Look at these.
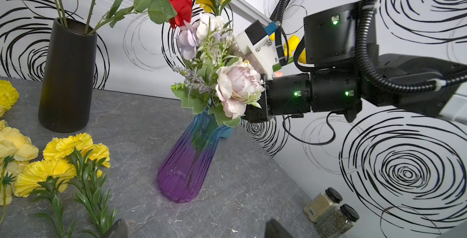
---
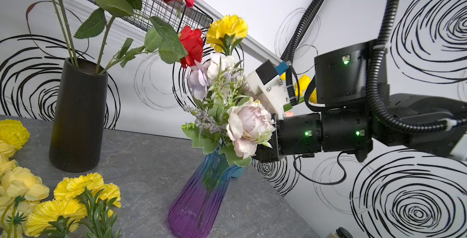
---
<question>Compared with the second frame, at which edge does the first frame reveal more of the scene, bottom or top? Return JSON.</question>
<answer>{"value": "bottom"}</answer>
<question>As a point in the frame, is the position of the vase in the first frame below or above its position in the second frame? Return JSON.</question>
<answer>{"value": "above"}</answer>
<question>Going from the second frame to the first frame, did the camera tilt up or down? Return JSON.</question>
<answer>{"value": "down"}</answer>
